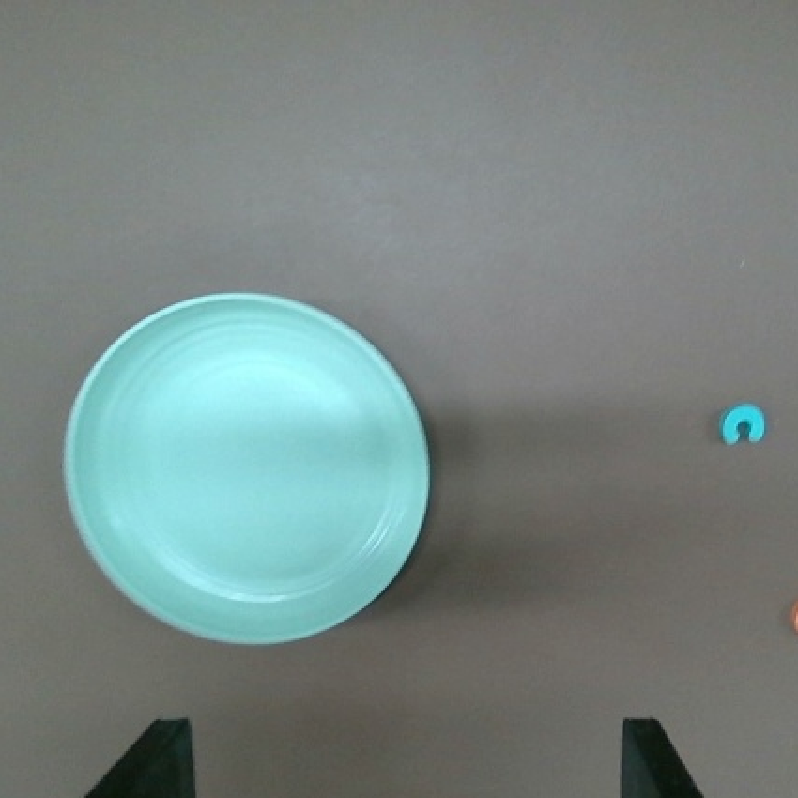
Q: How should I move, left or right, to get my gripper in line with the green plate at (246, 449)?
A: left
Q: How much more must the gripper move forward for its fingers to be level with the green plate at (246, 449) in cm?
A: 25.7 cm
